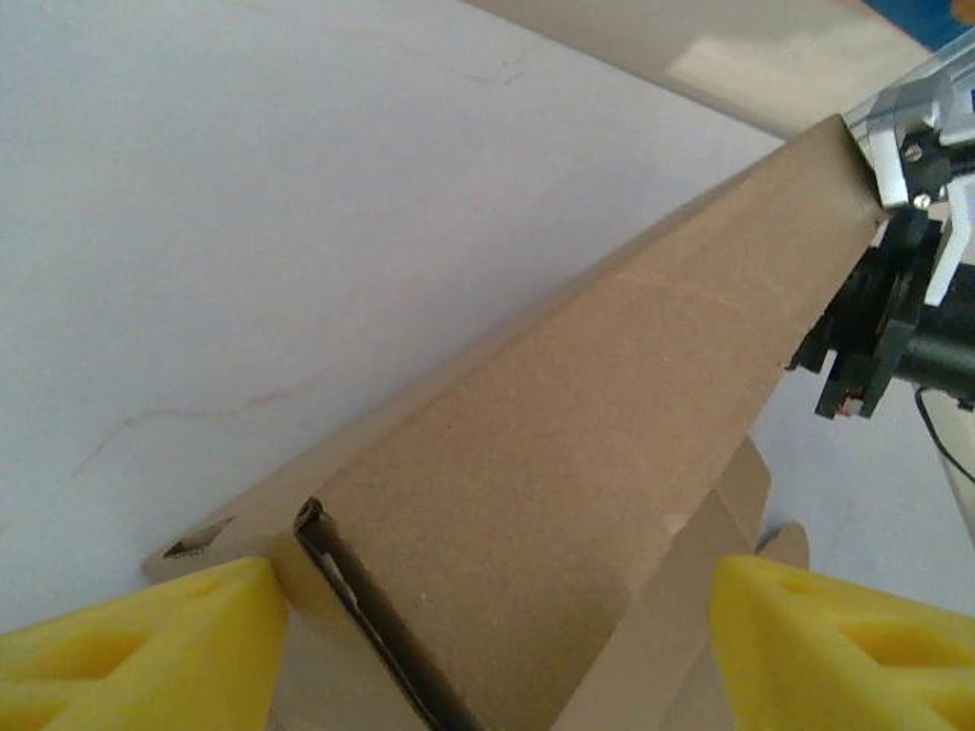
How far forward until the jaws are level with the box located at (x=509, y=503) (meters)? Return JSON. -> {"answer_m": 0.015}
